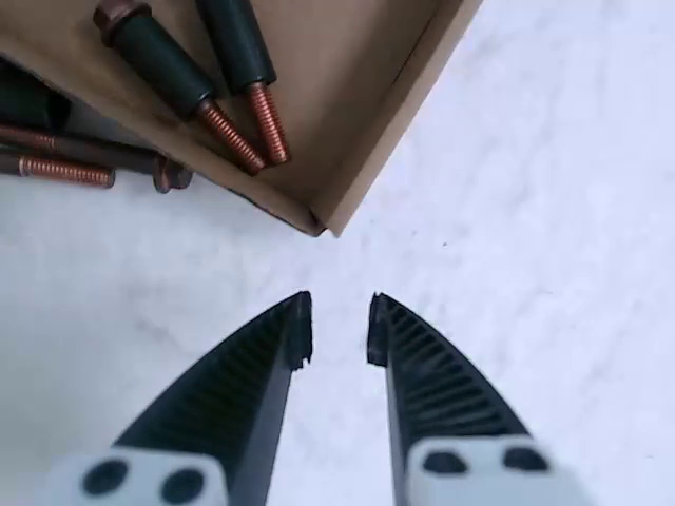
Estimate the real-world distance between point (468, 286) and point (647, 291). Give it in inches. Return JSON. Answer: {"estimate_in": 3.4}
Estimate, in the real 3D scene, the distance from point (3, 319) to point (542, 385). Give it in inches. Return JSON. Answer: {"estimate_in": 9.2}
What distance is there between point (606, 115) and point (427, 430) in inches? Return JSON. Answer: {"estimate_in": 7.3}
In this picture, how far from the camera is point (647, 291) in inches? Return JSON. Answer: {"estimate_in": 8.7}
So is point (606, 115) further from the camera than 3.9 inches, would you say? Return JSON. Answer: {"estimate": true}
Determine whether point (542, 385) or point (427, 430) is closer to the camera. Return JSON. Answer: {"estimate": "point (427, 430)"}
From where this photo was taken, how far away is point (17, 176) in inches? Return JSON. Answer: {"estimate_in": 7.4}
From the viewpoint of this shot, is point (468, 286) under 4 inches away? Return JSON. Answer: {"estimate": false}
